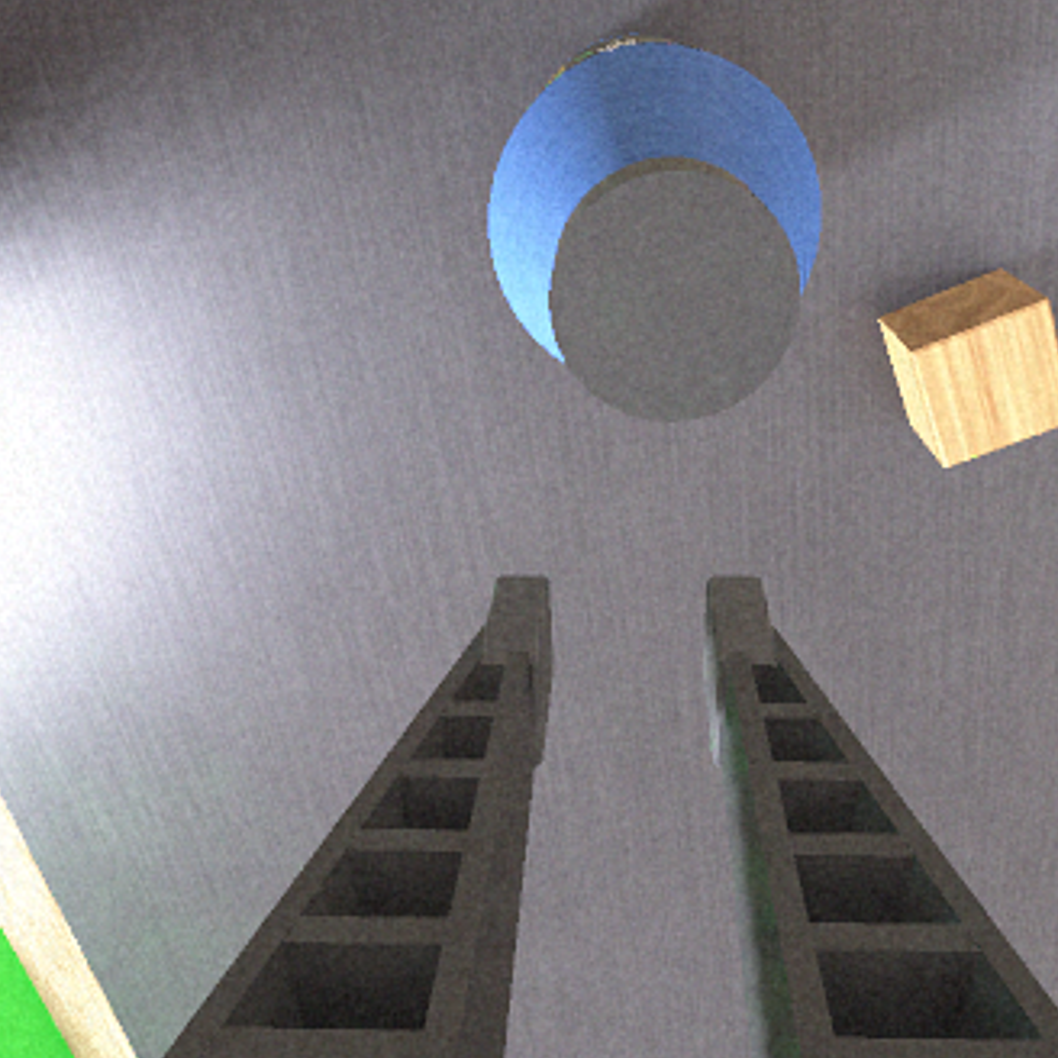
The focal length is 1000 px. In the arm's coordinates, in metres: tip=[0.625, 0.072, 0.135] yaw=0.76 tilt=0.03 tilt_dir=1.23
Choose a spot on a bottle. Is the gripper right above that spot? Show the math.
Bottle: pixel (666, 237)
Where the gripper would land: (611, 288)
Error right in the image ≈ 0.005 m
Error up in the image ≈ 0.043 m
Image right, in the arm's axes = (cos(yaw), sin(yaw)) = (cos(0.76), sin(0.76)) = (0.725, 0.689)
Image up, in the arm's axes = (-sin(yaw), cos(yaw)) = (-0.689, 0.725)
Move = error right × image right + error up × image up = 0.005 × (0.725, 0.689) + 0.043 × (-0.689, 0.725) = (-0.026, 0.035) m
Target = tip + move = (0.625, 0.072) + (-0.026, 0.035) = (0.599, 0.107) m
Length of the move = √((-0.026)² + 0.035²) = 0.044 m
Lined up (within 0.02 m)? 0.044 ≥ 0.02, so no
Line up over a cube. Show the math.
Cube: pixel (978, 366)
Where the gripper would land: (611, 288)
Error right in the image ≈ 0.090 m
Error up in the image ≈ -0.013 m
Image right, in the arm's axes = (cos(yaw), sin(yaw)) = (cos(0.76), sin(0.76)) = (0.725, 0.689)
Image up, in the arm's axes = (-sin(yaw), cos(yaw)) = (-0.689, 0.725)
Move = error right × image right + error up × image up = 0.090 × (0.725, 0.689) + (-0.013) × (-0.689, 0.725) = (0.074, 0.053) m
Target = tip + move = (0.625, 0.072) + (0.074, 0.053) = (0.699, 0.125) m
Length of the move = √(0.074² + 0.053²) = 0.091 m
Already lined up (within 0.02 m)? 0.091 ≥ 0.02, so no
